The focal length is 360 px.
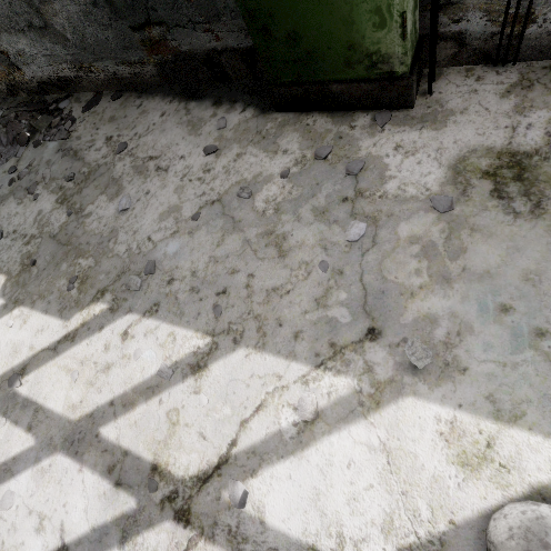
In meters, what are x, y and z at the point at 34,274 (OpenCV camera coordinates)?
(-2.87, -0.01, 4.25)

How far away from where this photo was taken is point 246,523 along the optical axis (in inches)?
96.9

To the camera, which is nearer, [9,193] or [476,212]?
[476,212]

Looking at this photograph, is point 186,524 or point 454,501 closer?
point 454,501

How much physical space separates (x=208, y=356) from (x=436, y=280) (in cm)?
193

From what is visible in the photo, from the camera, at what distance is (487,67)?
317 cm

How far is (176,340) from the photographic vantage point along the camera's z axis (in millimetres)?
3220

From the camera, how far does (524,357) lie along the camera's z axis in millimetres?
2267

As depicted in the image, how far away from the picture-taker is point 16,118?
549 cm

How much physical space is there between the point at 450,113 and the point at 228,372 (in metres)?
2.95

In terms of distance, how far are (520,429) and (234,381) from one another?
76.8 inches

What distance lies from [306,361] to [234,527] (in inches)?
48.5

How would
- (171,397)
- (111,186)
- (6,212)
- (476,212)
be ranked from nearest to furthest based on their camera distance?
(476,212) < (171,397) < (111,186) < (6,212)

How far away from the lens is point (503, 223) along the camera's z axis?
2617 millimetres

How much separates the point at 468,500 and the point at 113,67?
233 inches

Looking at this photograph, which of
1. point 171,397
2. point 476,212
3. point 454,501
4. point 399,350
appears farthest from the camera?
point 171,397

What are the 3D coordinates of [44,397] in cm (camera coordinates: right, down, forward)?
(-226, 119, 350)

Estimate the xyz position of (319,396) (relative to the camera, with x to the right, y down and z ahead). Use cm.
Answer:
(32, 89, 261)

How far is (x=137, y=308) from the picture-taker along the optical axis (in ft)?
11.5

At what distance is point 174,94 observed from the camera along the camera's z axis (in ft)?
15.3

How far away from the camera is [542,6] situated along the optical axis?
8.72 ft

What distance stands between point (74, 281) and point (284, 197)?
2.52 m

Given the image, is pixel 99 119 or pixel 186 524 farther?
pixel 99 119
